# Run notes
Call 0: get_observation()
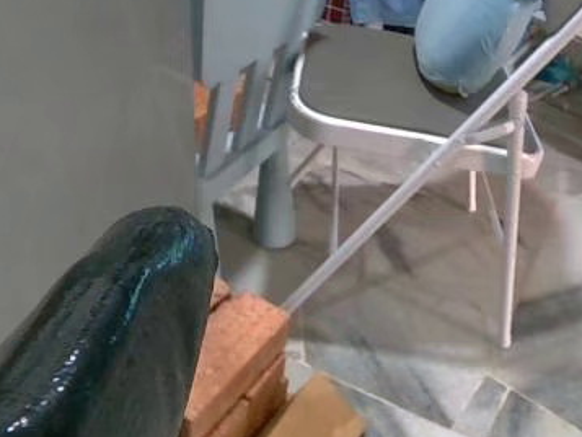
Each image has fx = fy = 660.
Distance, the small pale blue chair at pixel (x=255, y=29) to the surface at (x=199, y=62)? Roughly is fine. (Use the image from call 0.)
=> 13 cm
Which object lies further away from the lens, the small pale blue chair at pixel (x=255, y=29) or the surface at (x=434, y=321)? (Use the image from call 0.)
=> The surface at (x=434, y=321)
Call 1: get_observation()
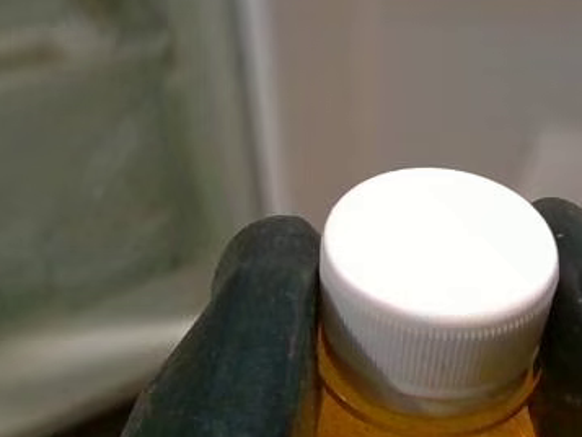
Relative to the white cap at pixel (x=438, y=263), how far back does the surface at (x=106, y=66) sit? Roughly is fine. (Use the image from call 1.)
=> 38 cm
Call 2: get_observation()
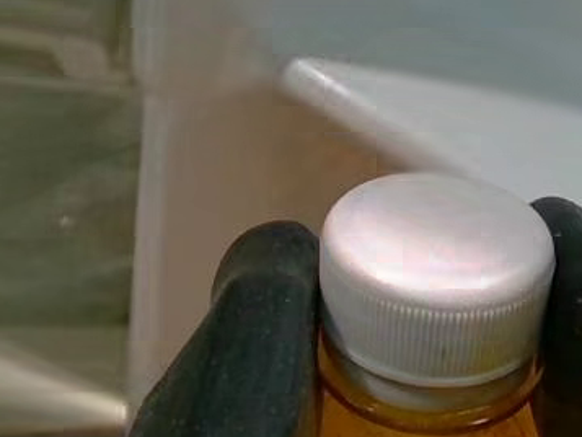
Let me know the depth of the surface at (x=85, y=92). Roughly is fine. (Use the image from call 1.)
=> 46 cm
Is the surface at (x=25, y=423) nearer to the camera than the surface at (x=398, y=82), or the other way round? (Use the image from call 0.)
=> The surface at (x=25, y=423)
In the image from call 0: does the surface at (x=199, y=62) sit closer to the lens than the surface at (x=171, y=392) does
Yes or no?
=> No
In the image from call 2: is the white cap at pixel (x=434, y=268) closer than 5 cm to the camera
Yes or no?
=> No
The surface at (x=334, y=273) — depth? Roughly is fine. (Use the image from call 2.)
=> 7 cm
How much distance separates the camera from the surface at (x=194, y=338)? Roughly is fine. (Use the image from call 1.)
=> 7 cm
